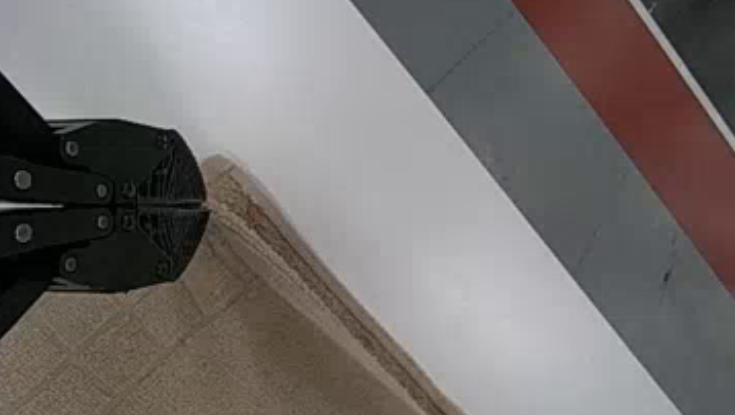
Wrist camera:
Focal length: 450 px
Find the real distance, not the image one, between the surface at x=434, y=204 and the surface at x=214, y=196.
A. 9.1 in
B. 4.5 in
C. 6.4 in
Answer: C.
Which of the surface at x=434, y=204 and the surface at x=504, y=68 is at the front, depth-wise?
A. the surface at x=504, y=68
B. the surface at x=434, y=204
Answer: B.
I'm checking: the surface at x=660, y=151 further than 30 in from the camera?
A. Yes
B. No
Answer: A.
Is the surface at x=214, y=196 in excess of 7.9 in from the lens?
A. No
B. Yes
Answer: B.
How much more remote from the camera is the surface at x=512, y=144 than the surface at x=66, y=342?
A. 12.2 in
B. 26.1 in
C. 5.7 in
D. 55.7 in
Answer: D.
the depth at the surface at x=540, y=393?
A. 13.8 in
B. 25.4 in
Answer: A.
